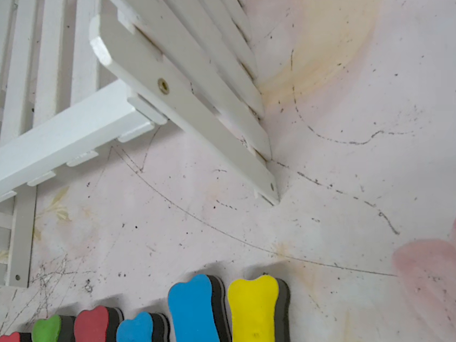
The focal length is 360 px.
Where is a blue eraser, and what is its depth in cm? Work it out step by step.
Pixel: (196, 296)
Edges: (176, 336), (228, 328)
Span in pixels = sqrt((228 - 176)^2 + (336 - 328)^2) = 53 px
Actual span ≈ 3.9 cm
Depth = focal length * actual span / span in pixels = 360 * 3.9 / 53 = 26.5 cm
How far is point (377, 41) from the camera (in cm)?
26.6
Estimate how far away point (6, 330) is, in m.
0.381
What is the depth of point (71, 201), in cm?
38.5
